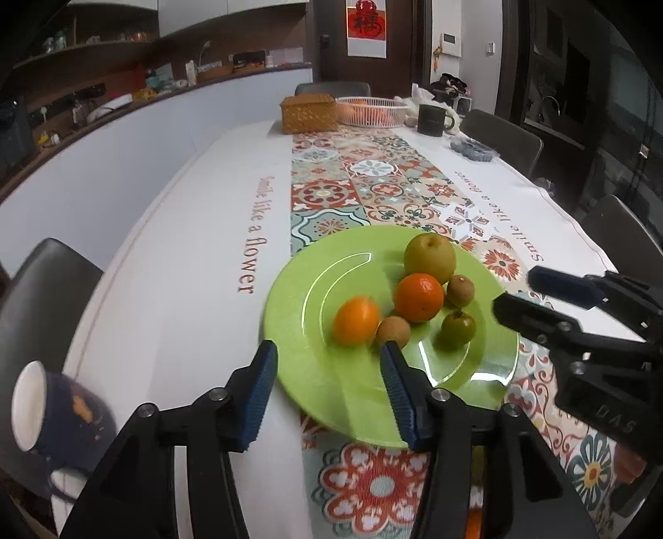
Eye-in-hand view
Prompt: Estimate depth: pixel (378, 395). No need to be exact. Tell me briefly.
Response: The photo places pixel (378, 395) at a depth of 16 centimetres.

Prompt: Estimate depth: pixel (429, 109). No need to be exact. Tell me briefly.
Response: The photo places pixel (429, 109) at a depth of 59 centimetres.

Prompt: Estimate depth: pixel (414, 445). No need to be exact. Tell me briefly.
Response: The photo places pixel (414, 445) at a depth of 6 centimetres.

